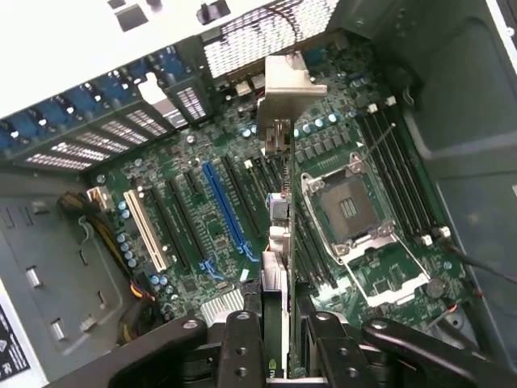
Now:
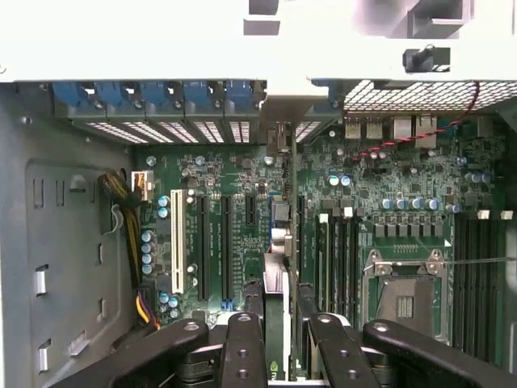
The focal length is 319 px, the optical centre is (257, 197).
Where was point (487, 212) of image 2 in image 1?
[374, 105]
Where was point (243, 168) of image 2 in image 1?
[174, 154]
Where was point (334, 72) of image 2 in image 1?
[155, 46]
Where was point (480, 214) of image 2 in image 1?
[369, 109]
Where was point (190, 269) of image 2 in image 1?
[164, 248]
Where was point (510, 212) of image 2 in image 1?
[393, 97]
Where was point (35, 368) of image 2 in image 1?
[53, 337]
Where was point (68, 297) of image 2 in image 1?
[64, 290]
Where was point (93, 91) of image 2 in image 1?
[17, 133]
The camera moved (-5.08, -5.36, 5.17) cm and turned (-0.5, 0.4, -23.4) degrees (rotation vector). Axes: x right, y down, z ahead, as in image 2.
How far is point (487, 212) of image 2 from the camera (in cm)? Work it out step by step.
Same point in image 1: (374, 105)
Lens distortion: small
With the camera's turn undone = (374, 105) rotated by (0.5, -0.4, 23.4) degrees = (399, 156)
Parallax in x = 399 − 487 = -88 px
Pixels from centre = 399 − 257 = 142 px
Depth = (focal length × move right − pixels from centre × move ahead) / parallax = (319 × (-5.08) − 142 × 5.17) / (-88) = (-1620.52 − 734.14) / (-88) = -2354.66 / (-88) = 26.8 cm
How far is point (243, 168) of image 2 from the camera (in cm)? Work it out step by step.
Same point in image 1: (174, 154)
Lens distortion: small
With the camera's turn undone = (174, 154) rotated by (0.5, -0.4, 23.4) degrees = (196, 121)
Parallax in x = 196 − 243 = -47 px
Pixels from centre = 196 − 257 = -61 px
Depth = (focal length × move right − pixels from centre × move ahead) / parallax = (319 × (-5.08) − (-61) × 5.17) / (-47) = (-1620.52 − (-315.37)) / (-47) = -1305.15 / (-47) = 27.8 cm
